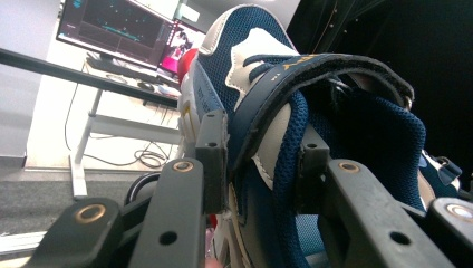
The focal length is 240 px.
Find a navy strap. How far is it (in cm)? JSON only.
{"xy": [306, 69], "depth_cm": 8.7}
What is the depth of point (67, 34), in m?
1.23
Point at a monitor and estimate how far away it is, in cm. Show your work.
Position in the image: (115, 28)
Opposite edges: (63, 13), (166, 42)
Span in pixels = sqrt((166 - 63)**2 + (42 - 13)**2) = 107 px
Physical span ~ 58.2 cm
Distance = focal length * physical span / span in pixels = 240 * 58.2 / 107 = 130.5 cm
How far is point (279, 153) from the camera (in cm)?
8.2
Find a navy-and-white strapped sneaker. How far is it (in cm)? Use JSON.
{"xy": [285, 93], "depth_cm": 8.6}
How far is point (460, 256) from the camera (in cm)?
5.2
